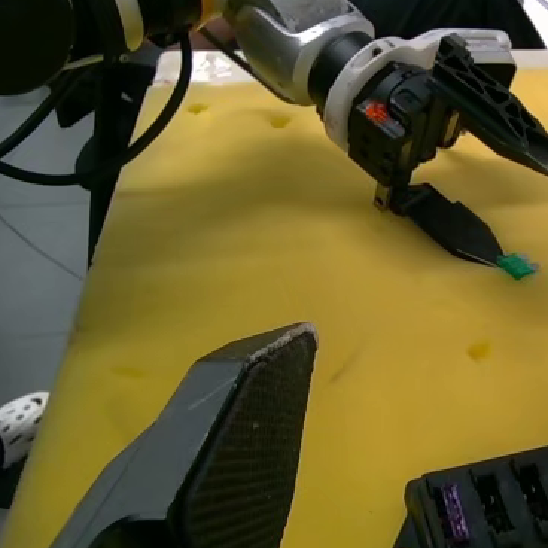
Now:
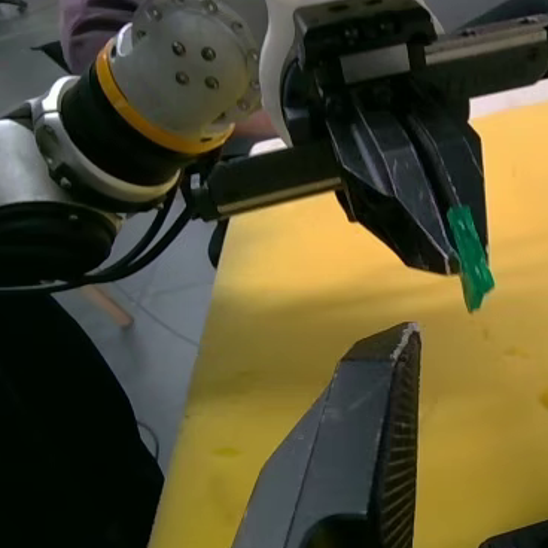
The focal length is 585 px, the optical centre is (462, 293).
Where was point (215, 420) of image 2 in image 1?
[114, 337]
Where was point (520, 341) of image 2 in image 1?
[451, 295]
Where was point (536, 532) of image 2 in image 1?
[471, 471]
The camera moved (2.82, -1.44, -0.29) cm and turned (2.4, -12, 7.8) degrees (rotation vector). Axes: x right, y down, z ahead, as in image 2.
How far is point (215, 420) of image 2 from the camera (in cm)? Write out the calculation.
Same point in image 1: (114, 337)
Lens distortion: small
With the camera's turn undone = (114, 337) rotated by (-2.4, 12, -7.8) degrees = (271, 392)
Disparity in x = 271 - 215 = 56 px
Pixels from centre = 271 - 462 = -191 px
Depth = (focal length * move right - pixels from centre * move ahead) / disparity = (585 * 2.82 - (-191) * (-0.29)) / 56 = (1649.7 - 55.39) / 56 = 1594.31 / 56 = 28.5 cm
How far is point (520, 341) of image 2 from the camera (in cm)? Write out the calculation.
Same point in image 1: (451, 295)
Lens distortion: small
With the camera's turn undone = (451, 295) rotated by (-2.4, 12, -7.8) degrees = (577, 313)
Disparity in x = 577 - 520 = 57 px
Pixels from centre = 577 - 462 = 115 px
Depth = (focal length * move right - pixels from centre * move ahead) / disparity = (585 * 2.82 - 115 * (-0.29)) / 57 = (1649.7 - (-33.35)) / 57 = 1683.05 / 57 = 29.5 cm
